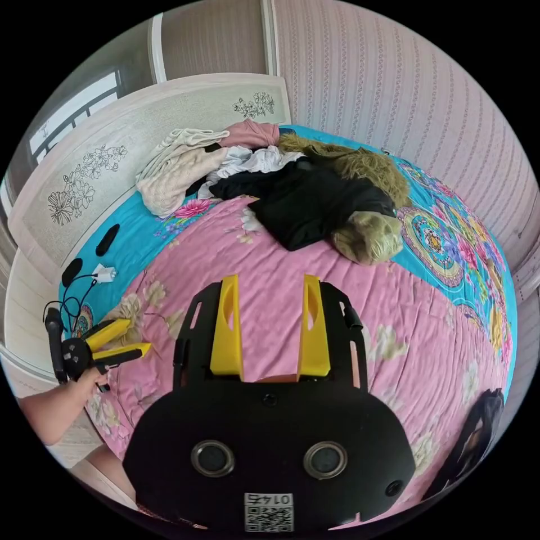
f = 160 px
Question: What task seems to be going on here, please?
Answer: Sorting or tidying clothes

Question: How far is the black garment at pixel (306, 205) from me, looking through this camera?
Answer: Approx. 34.1 cm

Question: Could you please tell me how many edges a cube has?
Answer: A cube has 12 edges.

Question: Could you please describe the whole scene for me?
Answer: A fisheye view shows a bed with floral bedding and a heap of clothes in several colours near the headboard. A black gripper with yellow jaws fills the foreground, and a hand at the left holds another device with yellow jaws. Patterned pale walls or curtains surround the bed.

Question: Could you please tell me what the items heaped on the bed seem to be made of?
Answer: They seem to be made of fabric.

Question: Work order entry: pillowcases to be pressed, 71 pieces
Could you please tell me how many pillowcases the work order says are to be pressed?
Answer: The work order lists 71 pieces.

